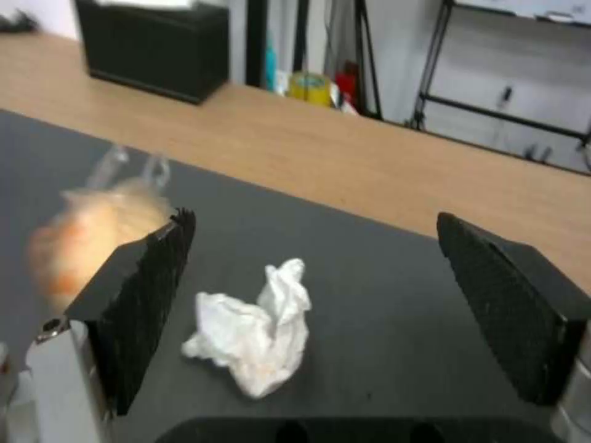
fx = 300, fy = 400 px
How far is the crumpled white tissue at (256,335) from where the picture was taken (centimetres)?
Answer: 17.8
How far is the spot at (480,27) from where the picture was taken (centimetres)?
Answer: 220.7
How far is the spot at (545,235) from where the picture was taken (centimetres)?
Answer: 36.3
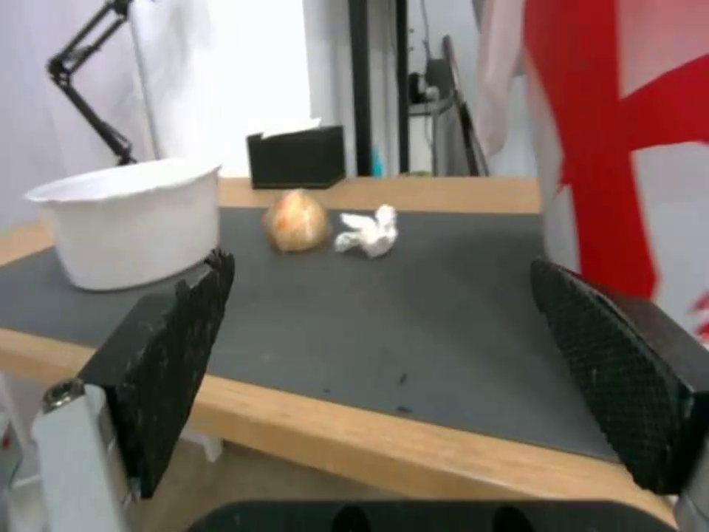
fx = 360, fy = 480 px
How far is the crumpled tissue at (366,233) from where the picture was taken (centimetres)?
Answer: 45.0
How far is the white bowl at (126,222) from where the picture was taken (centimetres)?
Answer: 40.8
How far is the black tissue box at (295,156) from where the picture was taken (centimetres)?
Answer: 86.0
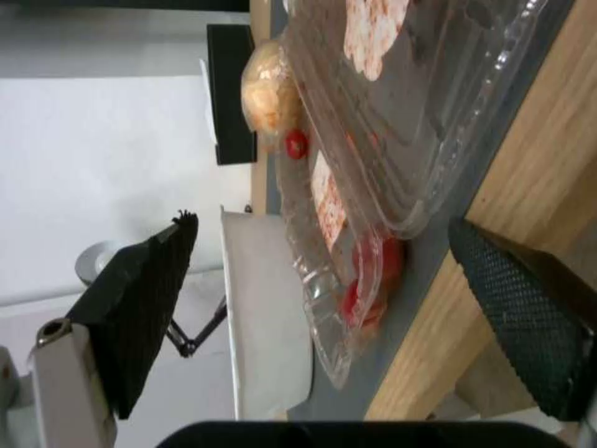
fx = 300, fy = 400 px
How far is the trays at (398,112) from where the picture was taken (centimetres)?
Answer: 15.5
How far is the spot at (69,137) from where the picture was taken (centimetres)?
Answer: 75.0
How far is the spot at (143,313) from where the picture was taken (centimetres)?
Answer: 8.7
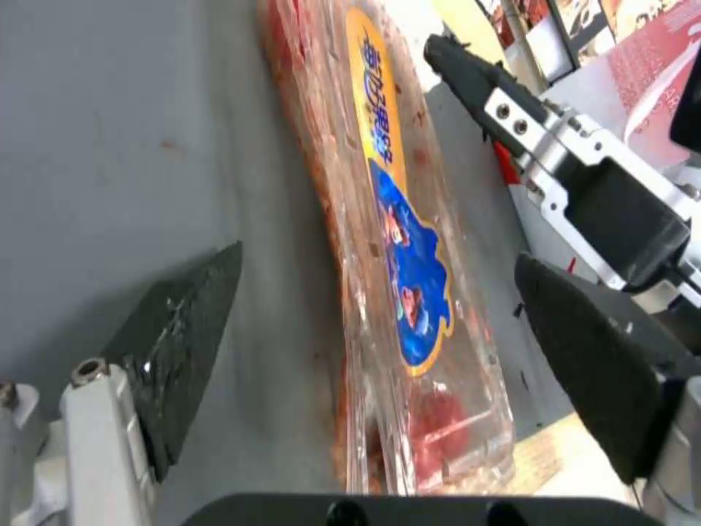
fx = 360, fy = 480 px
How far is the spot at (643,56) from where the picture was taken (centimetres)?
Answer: 33.3
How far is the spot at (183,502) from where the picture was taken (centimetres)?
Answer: 9.8
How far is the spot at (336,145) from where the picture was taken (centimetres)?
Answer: 13.4
